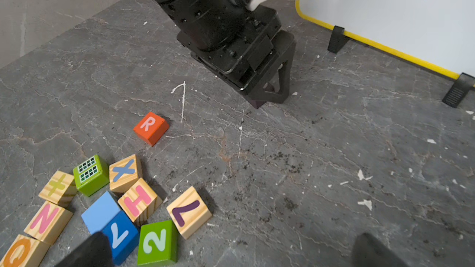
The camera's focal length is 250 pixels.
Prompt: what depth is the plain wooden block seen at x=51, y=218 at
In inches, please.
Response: Approximately 9.6 inches

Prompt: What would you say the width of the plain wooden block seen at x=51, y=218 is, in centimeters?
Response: Approximately 3.1 centimeters

